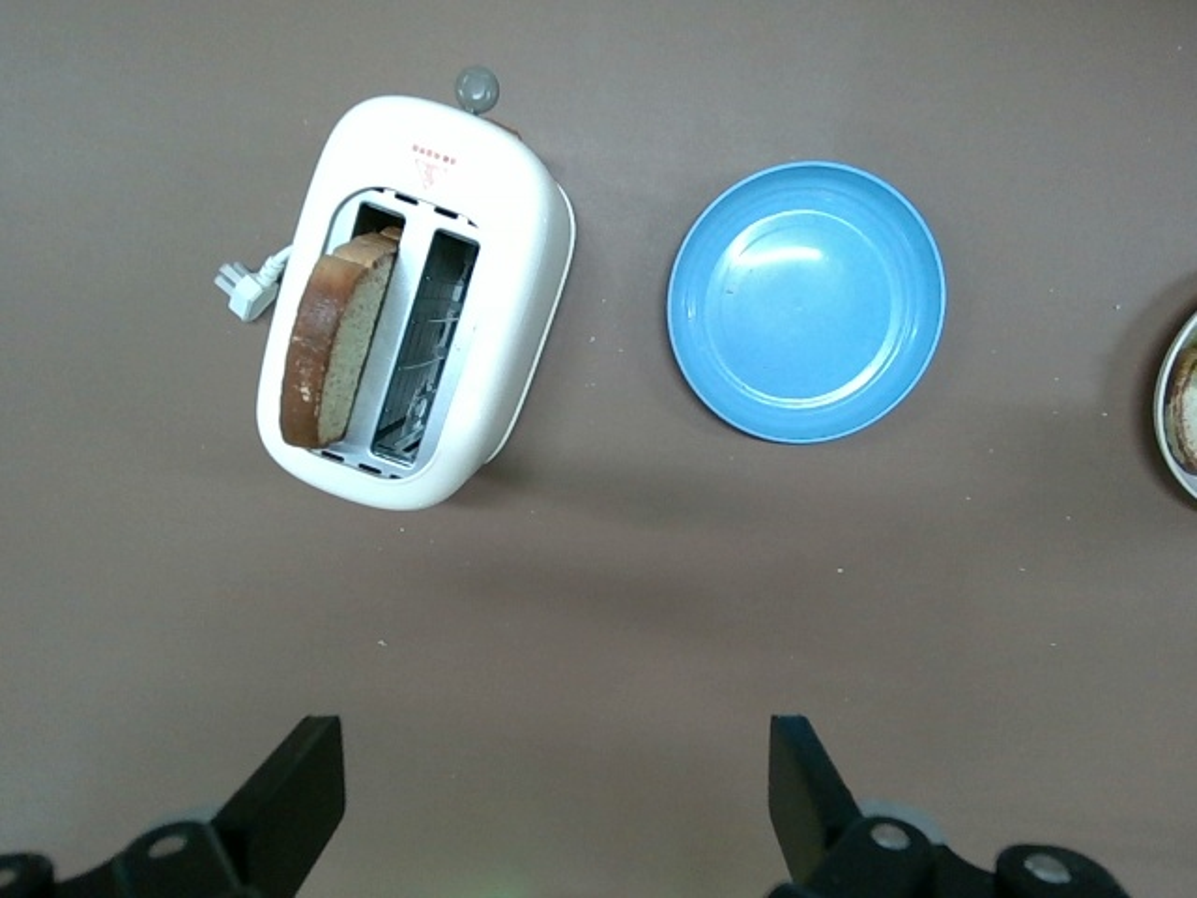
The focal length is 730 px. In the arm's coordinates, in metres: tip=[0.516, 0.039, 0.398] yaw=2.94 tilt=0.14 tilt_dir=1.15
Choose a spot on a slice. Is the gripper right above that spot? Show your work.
Slice: at (346, 285)
Where the gripper would land: (606, 417)
Error right in the picture ~ -0.112 m
Error up in the picture ~ 0.102 m
Picture right, in the arm's axes = (cos(yaw), sin(yaw)) = (cos(2.94), sin(2.94)) = (-0.980, 0.200)
Picture up, in the arm's axes = (-sin(yaw), cos(yaw)) = (-0.200, -0.980)
Move = error right * picture right + error up * picture up = -0.112 * (-0.980, 0.200) + 0.102 * (-0.200, -0.980) = (0.089, -0.122) m
Target = tip + move = (0.516, 0.039) + (0.089, -0.122) = (0.605, -0.083) m
Distance to move = sqrt(0.089**2 + (-0.122)**2) = 0.151 m
Lined up (within 0.02 m)? 0.151 >= 0.02, so no
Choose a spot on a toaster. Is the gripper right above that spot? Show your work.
Toaster: at (425, 169)
Where the gripper would land: (606, 417)
Error right in the picture ~ -0.087 m
Error up in the picture ~ 0.160 m
Picture right, in the arm's axes = (cos(yaw), sin(yaw)) = (cos(2.94), sin(2.94)) = (-0.980, 0.200)
Picture up, in the arm's axes = (-sin(yaw), cos(yaw)) = (-0.200, -0.980)
Move = error right * picture right + error up * picture up = -0.087 * (-0.980, 0.200) + 0.160 * (-0.200, -0.980) = (0.053, -0.174) m
Target = tip + move = (0.516, 0.039) + (0.053, -0.174) = (0.569, -0.135) m
Distance to move = sqrt(0.053**2 + (-0.174)**2) = 0.182 m
Lined up (within 0.02 m)? 0.182 >= 0.02, so no
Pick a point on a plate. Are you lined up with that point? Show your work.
Plate: at (808, 290)
Where the gripper would land: (606, 417)
Error right in the picture ~ 0.150 m
Error up in the picture ~ 0.093 m
Picture right, in the arm's axes = (cos(yaw), sin(yaw)) = (cos(2.94), sin(2.94)) = (-0.980, 0.200)
Picture up, in the arm's axes = (-sin(yaw), cos(yaw)) = (-0.200, -0.980)
Move = error right * picture right + error up * picture up = 0.150 * (-0.980, 0.200) + 0.093 * (-0.200, -0.980) = (-0.166, -0.061) m
Target = tip + move = (0.516, 0.039) + (-0.166, -0.061) = (0.350, -0.022) m
Distance to move = sqrt((-0.166)**2 + (-0.061)**2) = 0.177 m
Lined up (within 0.02 m)? 0.177 >= 0.02, so no
